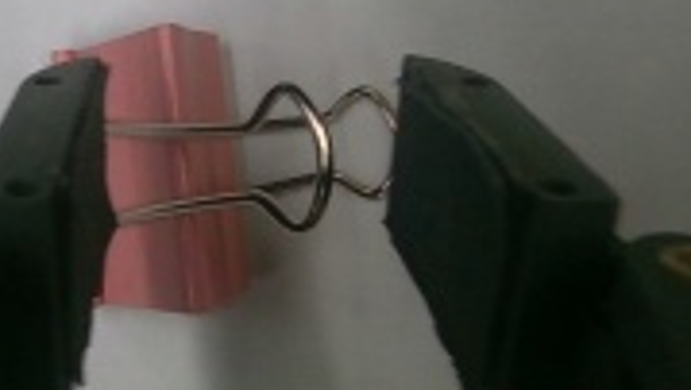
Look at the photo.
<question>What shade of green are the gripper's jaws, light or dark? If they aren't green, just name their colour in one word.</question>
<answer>Black</answer>
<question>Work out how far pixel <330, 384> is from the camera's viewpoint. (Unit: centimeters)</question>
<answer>14.4</answer>
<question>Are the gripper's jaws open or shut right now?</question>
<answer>The gripper's jaws are open.</answer>
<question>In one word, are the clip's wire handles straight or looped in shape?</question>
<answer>Looped</answer>
